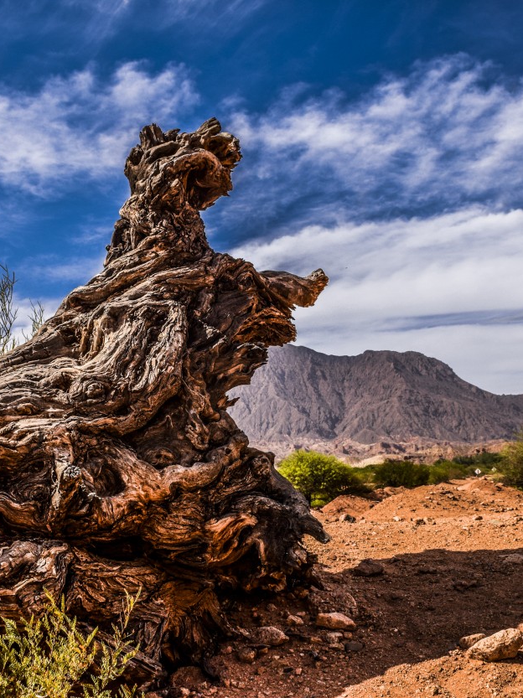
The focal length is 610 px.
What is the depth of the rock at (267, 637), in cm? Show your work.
Endpoints: (250, 637), (288, 637)
Physical size ≈ 36.3 cm
Size in the image = 288 - 250 = 38 px
Distance = focal length * physical size / size in the image = 610 * 36.3 / 38 = 582.7 cm
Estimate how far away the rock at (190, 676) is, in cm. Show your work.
Endpoints: (170, 677), (205, 677)
Physical size ≈ 29.8 cm
Size in the image = 205 - 170 = 35 px
Distance = focal length * physical size / size in the image = 610 * 29.8 / 35 = 519.4 cm
